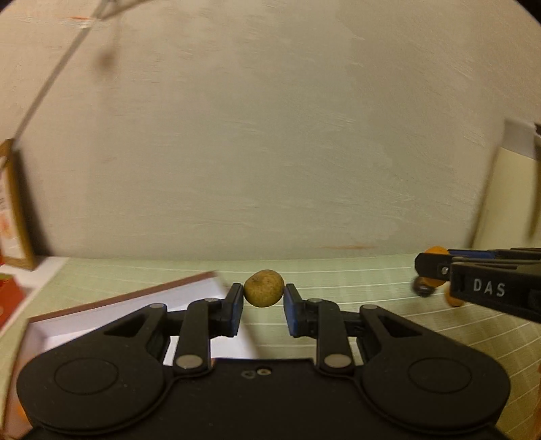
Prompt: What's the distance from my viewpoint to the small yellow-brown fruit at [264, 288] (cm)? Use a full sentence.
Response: The small yellow-brown fruit at [264, 288] appears at a camera distance of 13.8 cm.

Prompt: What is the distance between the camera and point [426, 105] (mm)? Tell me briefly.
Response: Looking through the camera, point [426, 105] is about 299 mm away.

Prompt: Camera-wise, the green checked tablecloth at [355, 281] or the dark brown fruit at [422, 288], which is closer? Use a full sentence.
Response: Between the green checked tablecloth at [355, 281] and the dark brown fruit at [422, 288], the lens is nearest to the dark brown fruit.

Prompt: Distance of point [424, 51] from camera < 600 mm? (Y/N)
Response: Y

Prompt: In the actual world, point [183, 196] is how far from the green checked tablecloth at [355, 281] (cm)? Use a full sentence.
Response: Point [183, 196] and the green checked tablecloth at [355, 281] sit about 30.8 cm from each other.

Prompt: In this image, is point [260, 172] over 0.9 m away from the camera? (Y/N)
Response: N

